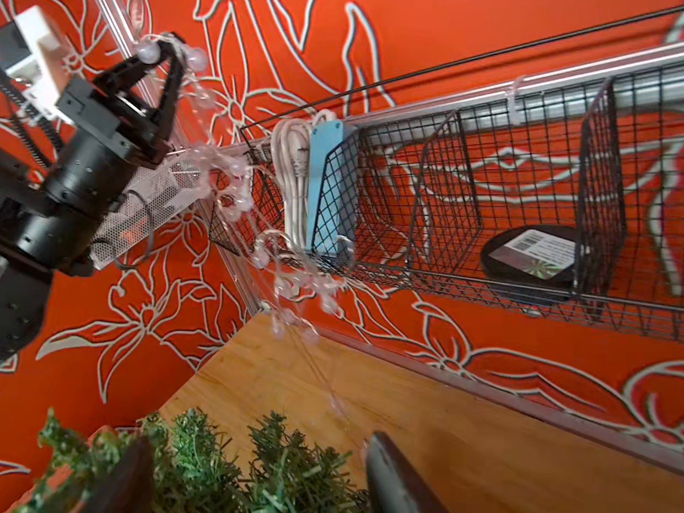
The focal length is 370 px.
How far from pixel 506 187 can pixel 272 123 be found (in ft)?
1.124

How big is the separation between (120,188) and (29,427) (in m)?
0.626

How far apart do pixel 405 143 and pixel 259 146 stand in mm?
245

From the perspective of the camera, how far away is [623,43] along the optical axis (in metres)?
0.328

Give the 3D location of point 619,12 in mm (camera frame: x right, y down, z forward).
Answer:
(198, -169, 320)

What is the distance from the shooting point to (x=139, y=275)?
0.735 meters

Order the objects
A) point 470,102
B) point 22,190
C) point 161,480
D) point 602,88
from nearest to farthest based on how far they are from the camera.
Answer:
point 161,480
point 22,190
point 602,88
point 470,102

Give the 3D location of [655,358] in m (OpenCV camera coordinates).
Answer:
(0.313, 0.098, 0.470)

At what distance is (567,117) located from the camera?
345 mm

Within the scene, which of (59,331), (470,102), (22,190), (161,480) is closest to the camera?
(161,480)

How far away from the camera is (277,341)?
822 mm

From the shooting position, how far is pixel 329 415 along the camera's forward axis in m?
0.632

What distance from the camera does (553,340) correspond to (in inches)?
20.75

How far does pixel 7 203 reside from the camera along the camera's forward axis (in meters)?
0.233

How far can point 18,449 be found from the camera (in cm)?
58.5

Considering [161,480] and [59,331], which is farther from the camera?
[59,331]

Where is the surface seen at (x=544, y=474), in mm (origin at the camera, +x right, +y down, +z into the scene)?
(224, 234, 500)

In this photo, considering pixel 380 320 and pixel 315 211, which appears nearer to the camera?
pixel 315 211

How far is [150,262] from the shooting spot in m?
0.752

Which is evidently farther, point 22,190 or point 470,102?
point 470,102

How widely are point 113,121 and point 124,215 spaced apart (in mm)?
382

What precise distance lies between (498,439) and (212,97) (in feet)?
2.146

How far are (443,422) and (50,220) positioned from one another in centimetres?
54.9
